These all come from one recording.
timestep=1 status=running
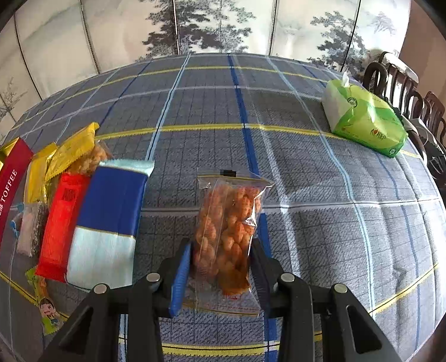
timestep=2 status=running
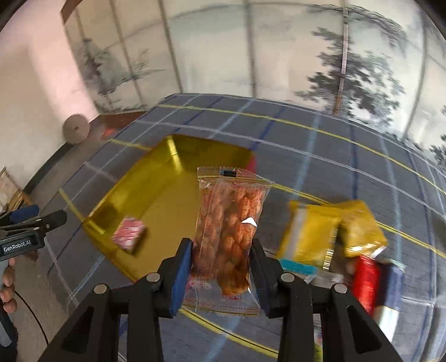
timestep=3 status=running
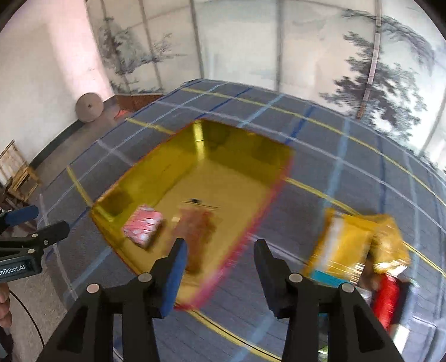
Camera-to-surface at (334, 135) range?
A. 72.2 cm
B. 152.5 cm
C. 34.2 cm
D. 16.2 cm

C.

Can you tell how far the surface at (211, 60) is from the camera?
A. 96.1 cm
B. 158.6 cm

A.

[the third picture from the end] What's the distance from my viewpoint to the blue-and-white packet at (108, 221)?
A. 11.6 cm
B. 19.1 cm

A.

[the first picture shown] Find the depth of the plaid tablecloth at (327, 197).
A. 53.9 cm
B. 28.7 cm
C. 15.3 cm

C.

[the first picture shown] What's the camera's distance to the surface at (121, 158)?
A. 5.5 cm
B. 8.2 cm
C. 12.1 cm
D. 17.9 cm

D.

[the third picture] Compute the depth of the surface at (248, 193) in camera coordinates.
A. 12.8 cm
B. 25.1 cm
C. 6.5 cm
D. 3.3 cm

B.

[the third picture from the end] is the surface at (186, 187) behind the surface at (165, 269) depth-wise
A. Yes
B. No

A.

